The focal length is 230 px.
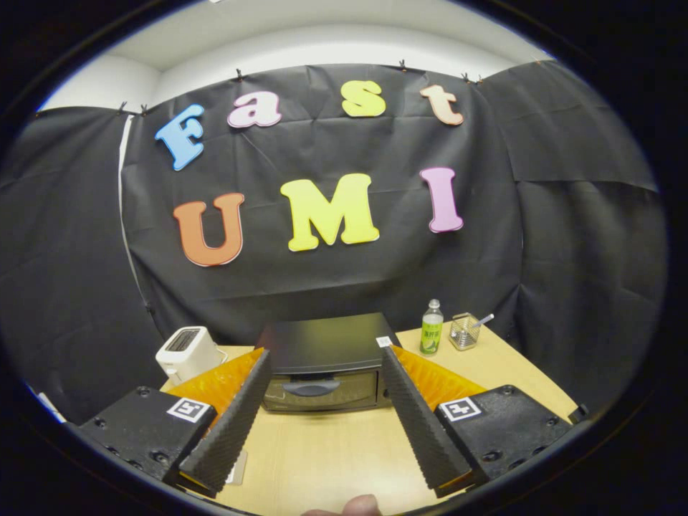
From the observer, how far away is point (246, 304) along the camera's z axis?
82.3 cm

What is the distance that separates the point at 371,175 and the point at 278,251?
490 millimetres

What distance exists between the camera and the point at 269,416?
1.341ft

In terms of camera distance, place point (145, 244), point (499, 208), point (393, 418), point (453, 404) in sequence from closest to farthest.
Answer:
1. point (453, 404)
2. point (393, 418)
3. point (145, 244)
4. point (499, 208)

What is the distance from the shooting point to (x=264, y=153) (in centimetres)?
78.8

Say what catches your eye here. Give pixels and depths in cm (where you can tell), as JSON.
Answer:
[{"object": "white pop-up toaster", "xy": [187, 352], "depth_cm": 46.3}, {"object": "wooden table", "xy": [322, 452]}, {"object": "grey handle", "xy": [309, 388], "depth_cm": 35.3}, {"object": "black toaster oven", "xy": [326, 361], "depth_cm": 40.9}, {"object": "green-labelled bottle", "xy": [431, 328], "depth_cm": 58.5}, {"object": "wire mesh cup", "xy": [464, 330]}]

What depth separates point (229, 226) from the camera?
797 mm

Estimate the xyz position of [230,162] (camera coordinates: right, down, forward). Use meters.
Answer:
(-0.451, -0.449, 0.774)

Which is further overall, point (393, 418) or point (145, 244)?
point (145, 244)

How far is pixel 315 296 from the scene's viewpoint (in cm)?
85.4

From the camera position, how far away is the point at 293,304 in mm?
848

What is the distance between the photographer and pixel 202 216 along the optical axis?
0.777 meters

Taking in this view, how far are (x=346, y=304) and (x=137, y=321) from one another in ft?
3.186

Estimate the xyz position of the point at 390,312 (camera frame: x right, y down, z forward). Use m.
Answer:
(0.188, 0.252, 0.895)

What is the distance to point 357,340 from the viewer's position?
478 mm

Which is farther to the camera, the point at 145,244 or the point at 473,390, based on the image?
the point at 145,244

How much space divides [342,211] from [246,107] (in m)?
0.721

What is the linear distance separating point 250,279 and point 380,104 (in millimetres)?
1025
